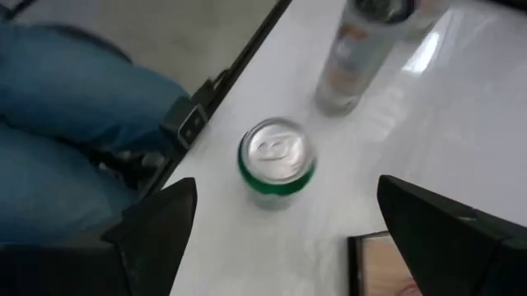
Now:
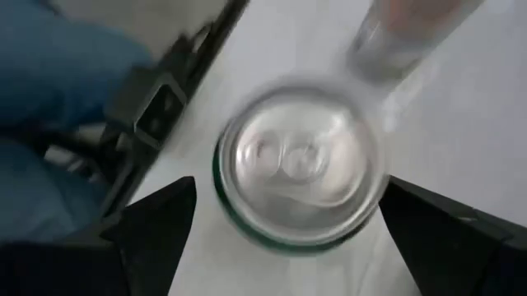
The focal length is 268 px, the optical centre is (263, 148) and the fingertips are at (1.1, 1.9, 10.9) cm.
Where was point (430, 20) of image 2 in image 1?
[349, 82]
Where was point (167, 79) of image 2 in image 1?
[198, 106]
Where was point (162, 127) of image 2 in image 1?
[192, 135]
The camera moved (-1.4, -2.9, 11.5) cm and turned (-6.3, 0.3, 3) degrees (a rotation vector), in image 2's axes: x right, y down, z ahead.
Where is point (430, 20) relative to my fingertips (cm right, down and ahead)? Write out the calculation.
In image 1: (349, 82)
Lens distortion: small
Corrected for the turn = (349, 82) rotated by (6.3, -0.3, -3) degrees = (346, 45)
Parallax in x = 346 - 430 = -84 px
Pixels from centre = 346 - 263 = 83 px
Depth = (focal length * move right - pixels from centre * move ahead) / parallax = (268 * (-1.4) - 83 * 11.5) / (-84) = (-375.2 - 954.5) / (-84) = -1329.7 / (-84) = 15.8 cm
Right of the camera: about 10.0 cm
Down from the camera: about -7.6 cm
Offset = (right, down, depth) - fingertips = (10.0, -7.6, 15.8) - (1.1, 1.9, 10.9) = (8.9, -9.5, 4.9) cm
Between the fingers? no
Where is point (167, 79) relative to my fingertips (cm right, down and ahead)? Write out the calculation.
In image 1: (198, 106)
Lens distortion: small
Corrected for the turn = (198, 106) rotated by (6.3, -0.3, -3) degrees = (192, 79)
Parallax in x = 192 - 167 = 25 px
Pixels from centre = 192 - 263 = -71 px
Depth = (focal length * move right - pixels from centre * move ahead) / parallax = (268 * (-1.4) - (-71) * 11.5) / 25 = (-375.2 - (-816.5)) / 25 = 441.3 / 25 = 17.7 cm
Right of the camera = (x - centre x) * depth / focal length = (167 - 263) * 17.7 / 268 = -6.3 cm
Down from the camera = (y - centre y) * depth / focal length = (79 - 148) * 17.7 / 268 = -4.6 cm
Offset = (right, down, depth) - fingertips = (-6.3, -4.6, 17.7) - (1.1, 1.9, 10.9) = (-7.4, -6.5, 6.8) cm
Between the fingers? no
